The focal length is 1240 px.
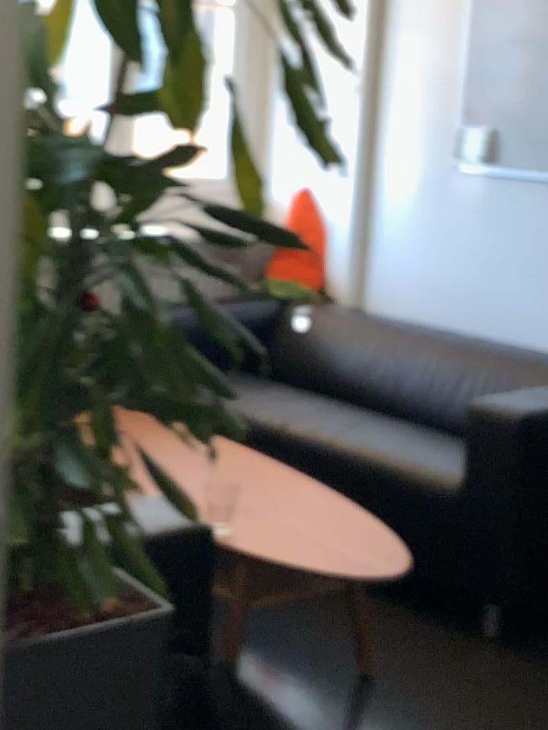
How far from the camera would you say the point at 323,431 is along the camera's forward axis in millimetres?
3782

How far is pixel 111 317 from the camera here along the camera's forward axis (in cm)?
145

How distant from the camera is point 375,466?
143 inches

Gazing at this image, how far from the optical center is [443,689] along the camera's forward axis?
3187mm

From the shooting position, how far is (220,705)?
2.15 metres

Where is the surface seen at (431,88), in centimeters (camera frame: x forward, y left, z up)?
(456, -59, 103)

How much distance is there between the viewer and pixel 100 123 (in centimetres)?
171

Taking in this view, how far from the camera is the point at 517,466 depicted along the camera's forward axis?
3.38 m

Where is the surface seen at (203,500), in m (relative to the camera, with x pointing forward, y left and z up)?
(2.95, 0.17, -0.32)

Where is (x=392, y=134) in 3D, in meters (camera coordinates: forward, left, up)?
(4.77, -0.46, 0.90)

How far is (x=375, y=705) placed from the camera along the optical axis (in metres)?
3.06

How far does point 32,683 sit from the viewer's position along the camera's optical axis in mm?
1584

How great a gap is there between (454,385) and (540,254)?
739 mm
